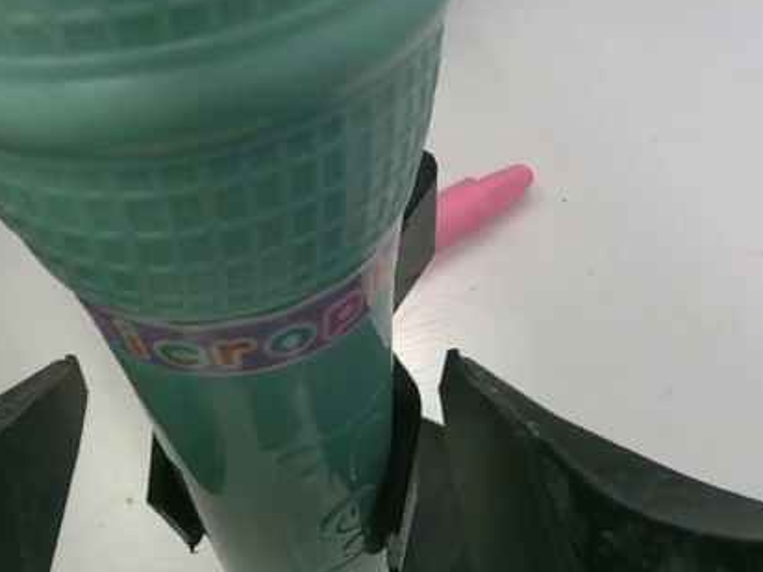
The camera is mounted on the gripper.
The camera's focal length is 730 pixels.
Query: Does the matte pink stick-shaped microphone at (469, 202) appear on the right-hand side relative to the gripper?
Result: yes
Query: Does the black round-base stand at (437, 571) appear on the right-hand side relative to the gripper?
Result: yes
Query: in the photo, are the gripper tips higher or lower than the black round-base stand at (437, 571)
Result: higher
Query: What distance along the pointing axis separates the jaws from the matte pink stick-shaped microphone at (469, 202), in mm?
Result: 245 millimetres
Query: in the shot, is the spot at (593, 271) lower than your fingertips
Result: no
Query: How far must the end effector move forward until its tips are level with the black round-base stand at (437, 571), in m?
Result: 0.047 metres
